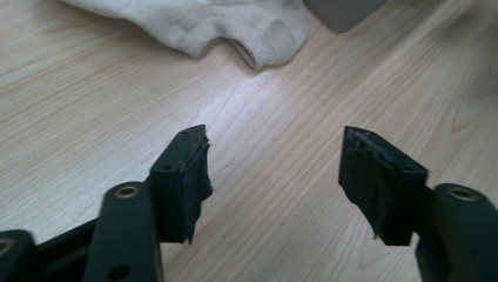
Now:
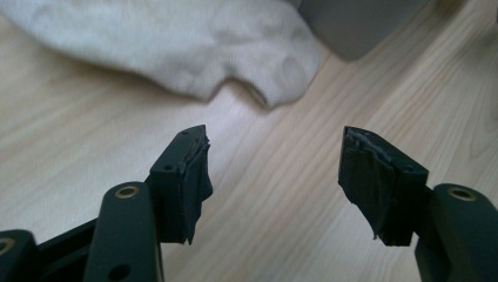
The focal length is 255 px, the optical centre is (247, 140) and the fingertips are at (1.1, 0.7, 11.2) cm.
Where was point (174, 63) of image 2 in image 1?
[166, 16]
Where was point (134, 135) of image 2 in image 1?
[126, 84]
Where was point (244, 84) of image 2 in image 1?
[235, 44]
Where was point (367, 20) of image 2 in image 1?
out of view
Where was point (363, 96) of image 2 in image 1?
[351, 66]
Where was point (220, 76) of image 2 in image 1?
[211, 35]
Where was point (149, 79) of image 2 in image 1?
[142, 28]
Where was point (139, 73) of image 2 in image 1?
[132, 20]
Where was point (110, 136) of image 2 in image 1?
[103, 83]
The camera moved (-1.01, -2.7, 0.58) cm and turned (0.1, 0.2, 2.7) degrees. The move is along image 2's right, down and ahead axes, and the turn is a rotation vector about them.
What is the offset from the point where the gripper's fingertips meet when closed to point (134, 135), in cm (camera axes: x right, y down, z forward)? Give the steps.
Match in image 1: (126, 84)
Lens distortion: small
Without the rotation = (126, 84) rotated by (-0.1, -0.2, -2.7) degrees = (122, 90)
Shift in y = 90 - 135 = -45 px
Pixels from centre = 90 - 140 = -50 px
Depth = (focal length * move down - pixels from centre * move ahead) / shift = (255 * (-2.7) - (-50) * 0.58) / (-45) = (-688.5 - (-29)) / (-45) = -659.5 / (-45) = 14.7 cm
Right of the camera = (x - centre x) * depth / focal length = (134 - 247) * 14.7 / 255 = -6.5 cm
Down from the camera = (y - centre y) * depth / focal length = (135 - 140) * 14.7 / 255 = -0.3 cm
From the fingertips = (right, down, depth) - fingertips = (-6.5, -0.3, 14.7) - (1.1, 0.7, 11.2) = (-7.6, -1.0, 3.5) cm
If I closed now, would that point be between the fingertips? no
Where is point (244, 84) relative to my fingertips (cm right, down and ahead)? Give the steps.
Match in image 1: (235, 44)
Lens distortion: small
Without the rotation = (235, 44) rotated by (-0.1, -0.2, -2.7) degrees = (230, 45)
Shift in y = 45 - 84 = -39 px
Pixels from centre = 45 - 140 = -95 px
Depth = (focal length * move down - pixels from centre * move ahead) / shift = (255 * (-2.7) - (-95) * 0.58) / (-39) = (-688.5 - (-55.1)) / (-39) = -633.4 / (-39) = 16.2 cm
Right of the camera = (x - centre x) * depth / focal length = (244 - 247) * 16.2 / 255 = -0.2 cm
Down from the camera = (y - centre y) * depth / focal length = (84 - 140) * 16.2 / 255 = -3.6 cm
From the fingertips = (right, down, depth) - fingertips = (-0.2, -3.6, 16.2) - (1.1, 0.7, 11.2) = (-1.3, -4.3, 5.0) cm
If I closed now, would that point be between the fingertips? no
